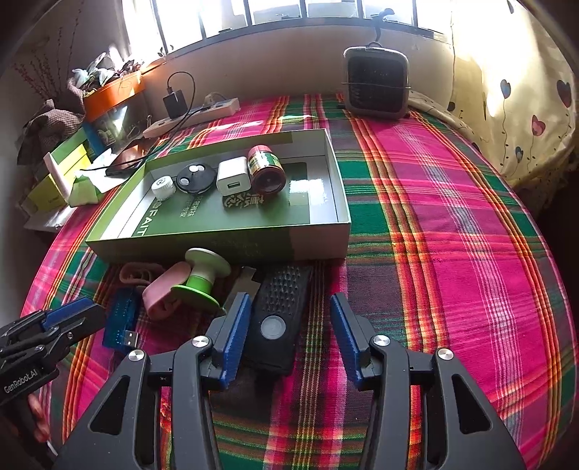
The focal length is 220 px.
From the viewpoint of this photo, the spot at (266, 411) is 9.4 centimetres away.
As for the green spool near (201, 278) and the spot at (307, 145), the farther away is the spot at (307, 145).
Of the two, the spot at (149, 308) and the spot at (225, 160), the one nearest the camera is the spot at (149, 308).
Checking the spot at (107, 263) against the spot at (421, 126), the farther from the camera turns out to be the spot at (421, 126).
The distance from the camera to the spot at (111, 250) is 15.5 centimetres.
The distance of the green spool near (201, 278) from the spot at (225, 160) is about 16.7 centimetres.
